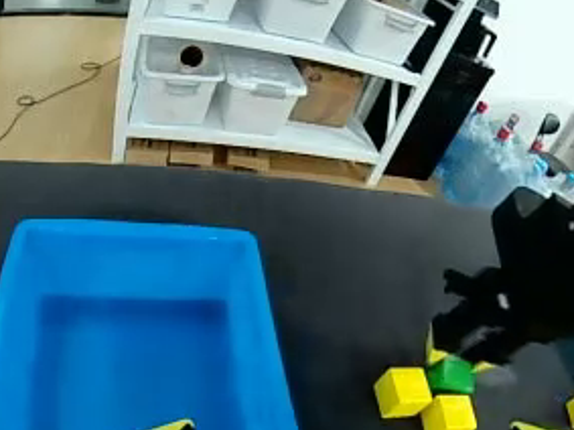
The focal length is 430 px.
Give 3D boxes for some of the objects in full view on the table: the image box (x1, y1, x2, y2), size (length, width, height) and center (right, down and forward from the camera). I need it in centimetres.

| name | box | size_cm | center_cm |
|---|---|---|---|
| yellow cube | [373, 367, 432, 418] | [3.5, 3.3, 2.8] | [8.4, 13.8, 30.0] |

